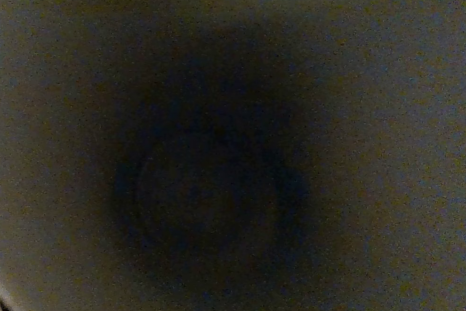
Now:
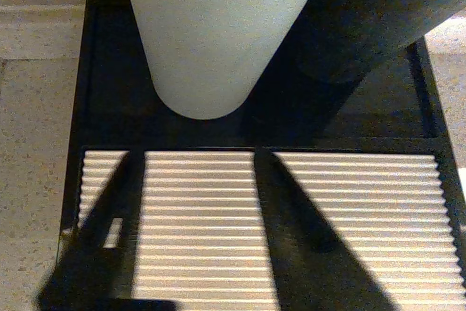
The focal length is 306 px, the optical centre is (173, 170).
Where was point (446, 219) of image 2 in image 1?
out of view
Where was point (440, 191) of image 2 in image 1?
out of view
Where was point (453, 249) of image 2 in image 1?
out of view
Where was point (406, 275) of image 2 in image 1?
out of view
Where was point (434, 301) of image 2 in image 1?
out of view
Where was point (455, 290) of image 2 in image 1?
out of view
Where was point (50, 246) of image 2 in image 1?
out of view
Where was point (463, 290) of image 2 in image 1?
out of view
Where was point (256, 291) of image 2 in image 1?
out of view
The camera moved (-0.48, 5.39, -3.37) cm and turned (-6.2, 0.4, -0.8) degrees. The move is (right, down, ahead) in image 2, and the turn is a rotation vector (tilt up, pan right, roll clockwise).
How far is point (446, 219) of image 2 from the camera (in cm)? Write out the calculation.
In image 1: out of view, so can't triangulate
Estimated depth: about 16.7 cm
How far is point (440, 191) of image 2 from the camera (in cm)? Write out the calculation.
In image 1: out of view, so can't triangulate
Estimated depth: about 17.1 cm
